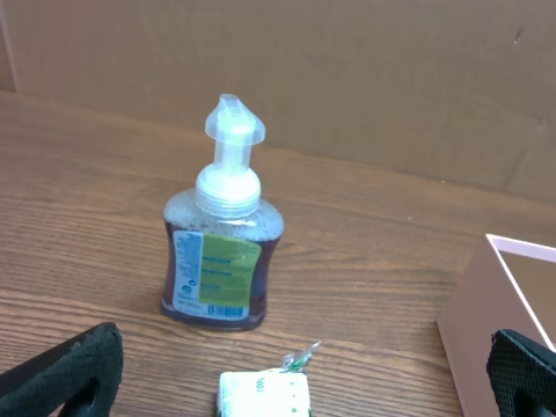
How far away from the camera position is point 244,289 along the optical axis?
0.271m

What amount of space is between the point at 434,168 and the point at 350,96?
0.189 meters

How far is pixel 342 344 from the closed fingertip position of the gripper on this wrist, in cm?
22.7

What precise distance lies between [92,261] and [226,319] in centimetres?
13.7

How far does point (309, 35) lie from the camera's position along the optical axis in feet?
1.690

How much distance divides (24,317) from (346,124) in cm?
46.4

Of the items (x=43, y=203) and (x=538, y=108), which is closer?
(x=43, y=203)

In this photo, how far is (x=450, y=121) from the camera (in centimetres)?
56.2

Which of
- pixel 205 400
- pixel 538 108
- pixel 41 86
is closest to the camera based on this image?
pixel 205 400

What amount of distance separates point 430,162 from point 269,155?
26.4cm

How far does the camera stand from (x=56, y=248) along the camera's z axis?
0.345 meters

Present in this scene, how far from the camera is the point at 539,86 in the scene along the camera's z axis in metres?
0.522

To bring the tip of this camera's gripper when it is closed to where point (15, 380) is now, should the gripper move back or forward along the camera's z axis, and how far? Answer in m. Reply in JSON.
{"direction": "back", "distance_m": 0.027}

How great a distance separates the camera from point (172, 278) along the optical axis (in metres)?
0.275

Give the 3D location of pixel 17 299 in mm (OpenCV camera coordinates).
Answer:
(-193, 68, 294)

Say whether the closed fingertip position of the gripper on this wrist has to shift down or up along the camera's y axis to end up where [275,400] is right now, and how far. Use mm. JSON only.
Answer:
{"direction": "down", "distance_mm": 81}

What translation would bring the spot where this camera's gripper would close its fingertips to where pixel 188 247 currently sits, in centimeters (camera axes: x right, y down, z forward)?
(-6.5, -0.9, 15.5)

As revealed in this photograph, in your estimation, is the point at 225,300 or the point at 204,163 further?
the point at 204,163

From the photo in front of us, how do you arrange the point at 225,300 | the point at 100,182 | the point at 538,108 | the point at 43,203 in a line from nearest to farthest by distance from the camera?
the point at 225,300 < the point at 43,203 < the point at 100,182 < the point at 538,108

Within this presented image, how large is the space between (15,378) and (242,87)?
536mm

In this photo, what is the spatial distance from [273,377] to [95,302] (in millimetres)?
156

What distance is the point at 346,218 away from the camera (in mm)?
466

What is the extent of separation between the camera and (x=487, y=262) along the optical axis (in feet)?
0.901

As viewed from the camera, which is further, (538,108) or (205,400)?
(538,108)

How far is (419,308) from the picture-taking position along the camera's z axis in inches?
13.87

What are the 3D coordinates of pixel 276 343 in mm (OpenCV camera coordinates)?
(-1, 106, 295)

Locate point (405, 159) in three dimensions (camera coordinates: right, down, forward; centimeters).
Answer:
(21.0, -8.1, 60.3)
